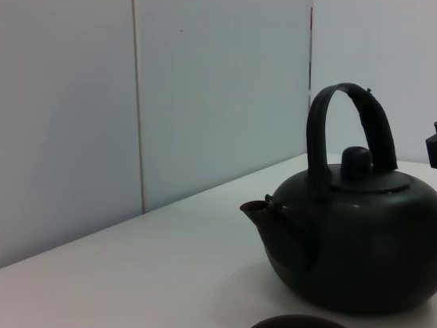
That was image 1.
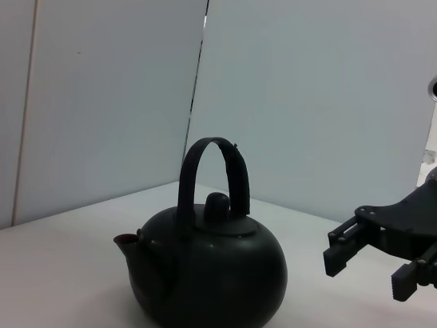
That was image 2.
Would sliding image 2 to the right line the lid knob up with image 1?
yes
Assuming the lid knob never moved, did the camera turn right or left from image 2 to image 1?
left
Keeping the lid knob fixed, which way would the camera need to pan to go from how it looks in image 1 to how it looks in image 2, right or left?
right
